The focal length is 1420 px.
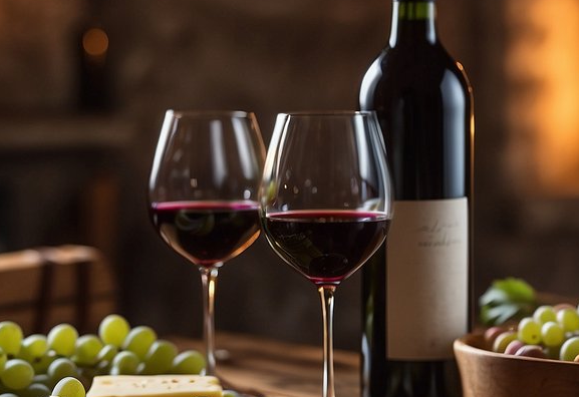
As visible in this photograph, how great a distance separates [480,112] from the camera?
3.56 m

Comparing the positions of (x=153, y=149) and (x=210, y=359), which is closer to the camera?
(x=210, y=359)

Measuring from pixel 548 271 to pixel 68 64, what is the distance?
1.32 metres

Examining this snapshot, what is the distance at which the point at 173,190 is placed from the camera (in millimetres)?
1217

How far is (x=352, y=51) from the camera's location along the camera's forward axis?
3484mm

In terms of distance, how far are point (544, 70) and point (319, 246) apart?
271 cm

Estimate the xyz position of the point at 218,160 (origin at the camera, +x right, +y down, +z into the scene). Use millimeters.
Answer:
(-62, -33, 1226)

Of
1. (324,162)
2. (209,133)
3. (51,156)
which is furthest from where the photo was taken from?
(51,156)

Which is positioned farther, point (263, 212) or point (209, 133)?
point (209, 133)

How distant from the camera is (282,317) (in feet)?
11.3

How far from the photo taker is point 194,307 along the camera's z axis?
3355mm

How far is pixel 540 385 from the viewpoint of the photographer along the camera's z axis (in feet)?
3.37

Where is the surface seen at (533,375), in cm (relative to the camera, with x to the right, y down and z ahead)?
(18, 13, 103)

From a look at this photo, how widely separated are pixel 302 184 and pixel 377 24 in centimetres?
254

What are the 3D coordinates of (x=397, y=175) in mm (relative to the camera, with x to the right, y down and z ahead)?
(88, -18, 1149)

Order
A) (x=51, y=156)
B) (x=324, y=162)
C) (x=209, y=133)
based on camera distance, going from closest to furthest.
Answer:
(x=324, y=162)
(x=209, y=133)
(x=51, y=156)

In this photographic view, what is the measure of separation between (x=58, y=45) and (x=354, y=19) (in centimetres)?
73

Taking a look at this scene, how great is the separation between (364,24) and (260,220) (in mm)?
2485

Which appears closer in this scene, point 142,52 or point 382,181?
point 382,181

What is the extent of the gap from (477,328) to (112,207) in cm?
181

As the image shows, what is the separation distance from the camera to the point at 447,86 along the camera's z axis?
1157 millimetres

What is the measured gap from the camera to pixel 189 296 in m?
3.34

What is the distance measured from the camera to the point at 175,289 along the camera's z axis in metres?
3.33
